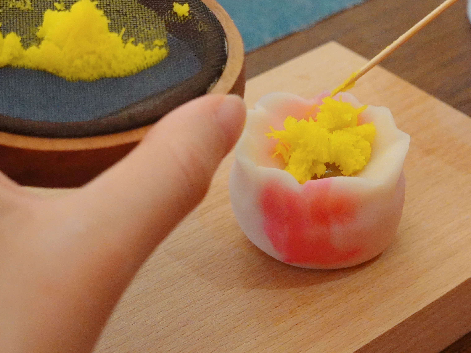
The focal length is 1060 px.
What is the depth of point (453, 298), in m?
0.30
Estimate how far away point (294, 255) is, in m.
0.30
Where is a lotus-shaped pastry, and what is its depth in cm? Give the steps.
Position in the image: (317, 202)
Edges: (232, 168), (400, 215)
Size in the image = sqrt((400 - 232)**2 + (215 - 168)**2) = 174 px
True size ~ 4.9 cm
Depth = focal length * true size / size in the image = 1060 * 4.9 / 174 = 29.9 cm
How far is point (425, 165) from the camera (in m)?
0.35
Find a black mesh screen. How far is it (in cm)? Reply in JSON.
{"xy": [55, 92], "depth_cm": 24.9}
